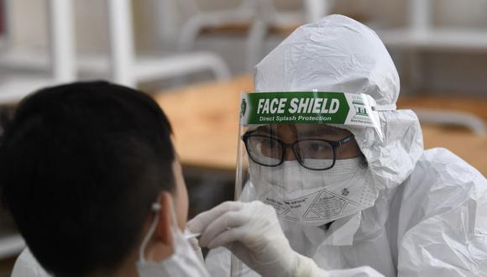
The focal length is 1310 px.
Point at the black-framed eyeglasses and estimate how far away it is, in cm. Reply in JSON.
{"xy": [300, 148], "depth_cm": 163.2}
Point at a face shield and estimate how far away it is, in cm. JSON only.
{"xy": [306, 160], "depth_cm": 163.3}
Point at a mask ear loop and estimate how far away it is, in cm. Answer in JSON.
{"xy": [151, 229], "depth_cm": 135.2}
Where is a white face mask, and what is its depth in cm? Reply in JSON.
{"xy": [315, 190], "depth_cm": 163.7}
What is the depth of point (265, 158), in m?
1.653
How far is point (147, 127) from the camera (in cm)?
134.4
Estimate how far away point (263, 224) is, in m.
1.508
